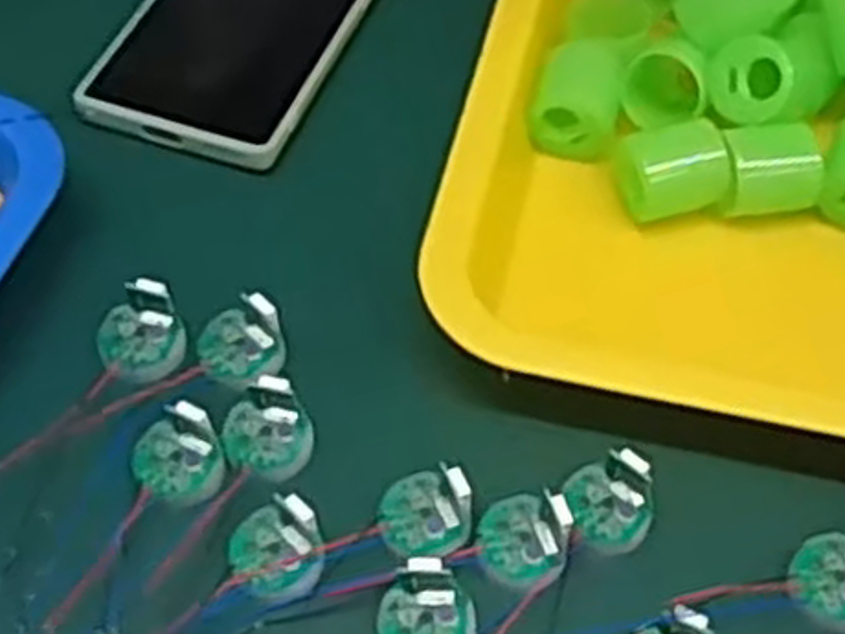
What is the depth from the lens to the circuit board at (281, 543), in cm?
34.2
